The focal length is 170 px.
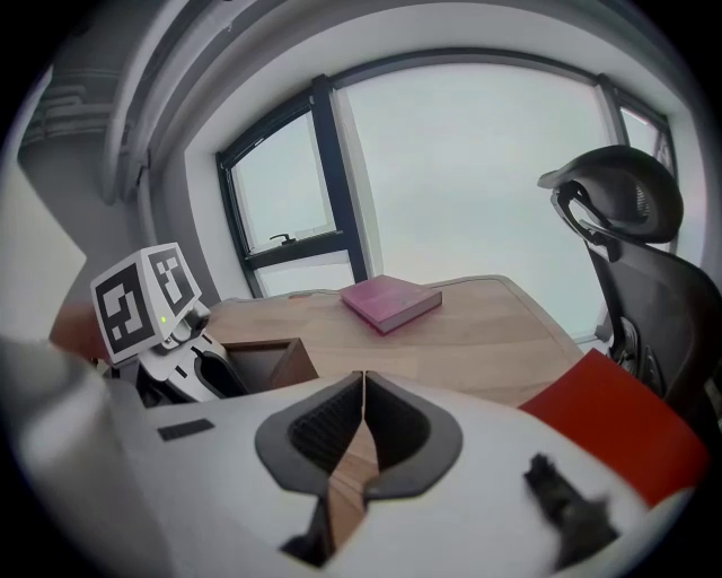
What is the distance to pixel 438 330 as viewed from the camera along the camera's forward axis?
0.280m

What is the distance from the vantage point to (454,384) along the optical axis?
0.177 metres

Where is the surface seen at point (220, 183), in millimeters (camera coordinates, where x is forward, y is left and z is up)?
(903, 1041, 761)

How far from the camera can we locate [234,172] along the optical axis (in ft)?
3.003

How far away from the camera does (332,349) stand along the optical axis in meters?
0.294

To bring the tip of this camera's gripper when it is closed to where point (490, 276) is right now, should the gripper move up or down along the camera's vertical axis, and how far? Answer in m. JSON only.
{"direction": "up", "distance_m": 0.088}

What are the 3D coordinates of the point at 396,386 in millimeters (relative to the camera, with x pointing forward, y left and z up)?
(82, -17, -52)

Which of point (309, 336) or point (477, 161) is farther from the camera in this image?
point (477, 161)

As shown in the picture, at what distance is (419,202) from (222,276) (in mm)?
1299

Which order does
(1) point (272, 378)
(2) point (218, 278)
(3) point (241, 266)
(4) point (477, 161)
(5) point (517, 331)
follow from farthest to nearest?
(3) point (241, 266) > (2) point (218, 278) > (4) point (477, 161) > (5) point (517, 331) > (1) point (272, 378)

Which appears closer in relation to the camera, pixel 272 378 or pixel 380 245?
pixel 272 378

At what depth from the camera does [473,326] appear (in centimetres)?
26.3

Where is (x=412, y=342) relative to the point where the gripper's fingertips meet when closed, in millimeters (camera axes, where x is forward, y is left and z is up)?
(161, -87, -37)

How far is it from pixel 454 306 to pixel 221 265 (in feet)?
4.403

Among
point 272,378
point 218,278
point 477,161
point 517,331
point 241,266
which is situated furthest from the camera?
point 241,266

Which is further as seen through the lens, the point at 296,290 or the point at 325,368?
the point at 296,290

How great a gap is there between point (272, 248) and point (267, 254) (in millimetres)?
59

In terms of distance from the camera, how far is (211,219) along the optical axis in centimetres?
88.6

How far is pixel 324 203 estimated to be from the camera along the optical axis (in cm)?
87.7

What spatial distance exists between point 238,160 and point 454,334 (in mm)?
1503

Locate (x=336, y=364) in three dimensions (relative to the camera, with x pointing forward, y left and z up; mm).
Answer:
(256, 43, -121)

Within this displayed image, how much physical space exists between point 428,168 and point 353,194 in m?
0.375

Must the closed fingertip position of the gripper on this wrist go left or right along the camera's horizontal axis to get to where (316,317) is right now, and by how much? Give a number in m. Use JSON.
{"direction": "left", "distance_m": 0.115}

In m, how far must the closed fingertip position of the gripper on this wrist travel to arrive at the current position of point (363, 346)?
0.187

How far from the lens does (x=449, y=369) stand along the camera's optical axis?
0.199 meters

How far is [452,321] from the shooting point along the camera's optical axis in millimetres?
293

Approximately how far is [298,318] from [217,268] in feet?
3.204
